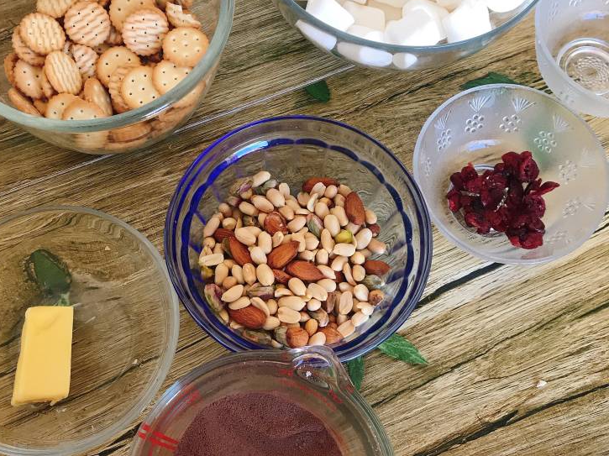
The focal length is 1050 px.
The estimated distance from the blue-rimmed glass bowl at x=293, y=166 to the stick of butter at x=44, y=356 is 211 mm.
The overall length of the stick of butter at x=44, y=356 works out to 60 mm.
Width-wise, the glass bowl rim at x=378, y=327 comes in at 170 mm.
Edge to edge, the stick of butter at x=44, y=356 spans 30 mm.
